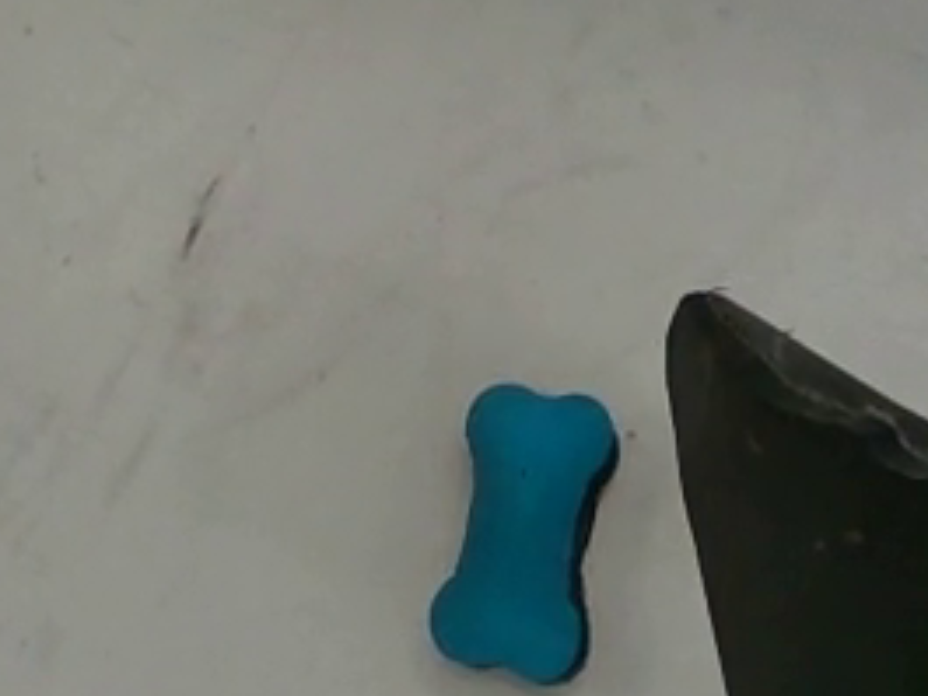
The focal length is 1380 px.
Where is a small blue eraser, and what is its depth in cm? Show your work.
Position in the image: (509, 606)
Endpoints: (504, 667), (546, 398)
Apparent size = √((546 - 504)² + (667 - 398)²) = 272 px
Physical size ≈ 6.8 cm
Depth = focal length · physical size / apparent size = 1380 · 6.8 / 272 = 34.5 cm
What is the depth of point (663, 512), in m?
0.36
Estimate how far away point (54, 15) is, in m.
0.48
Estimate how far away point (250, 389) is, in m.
0.41
